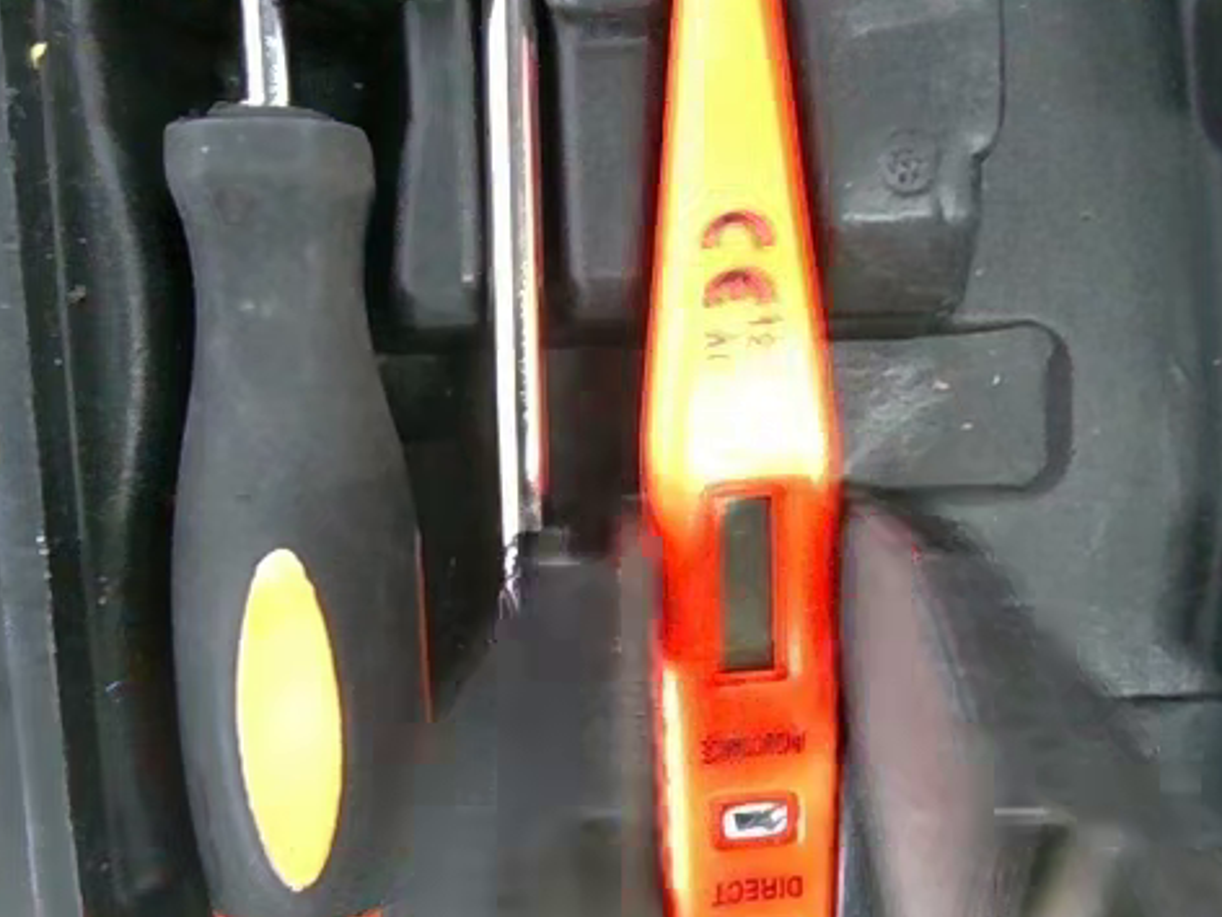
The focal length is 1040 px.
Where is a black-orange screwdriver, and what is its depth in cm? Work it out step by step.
Location: (288, 630)
Edges: (186, 426), (388, 417)
Size in the image = sqrt((388 - 186)^2 + (426 - 417)^2) = 202 px
Actual size: about 1.7 cm
Depth = focal length * actual size / size in the image = 1040 * 1.7 / 202 = 8.8 cm
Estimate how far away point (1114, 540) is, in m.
0.117
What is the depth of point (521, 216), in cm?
9.5
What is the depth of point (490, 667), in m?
0.092
